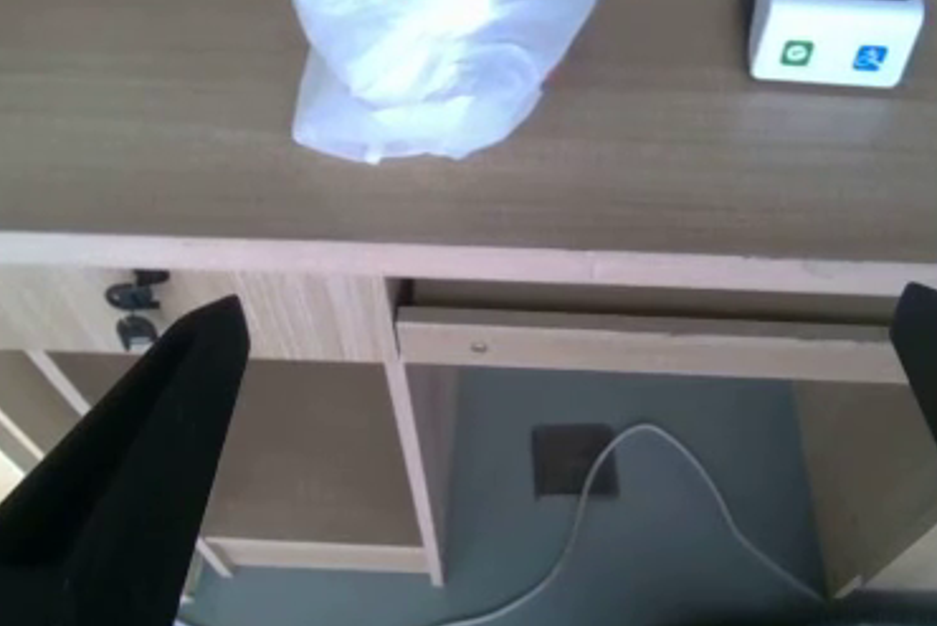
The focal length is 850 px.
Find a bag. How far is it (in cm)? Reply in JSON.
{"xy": [441, 44], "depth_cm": 39.8}
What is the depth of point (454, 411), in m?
1.095
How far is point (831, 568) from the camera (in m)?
1.016
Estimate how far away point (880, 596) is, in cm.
103.3
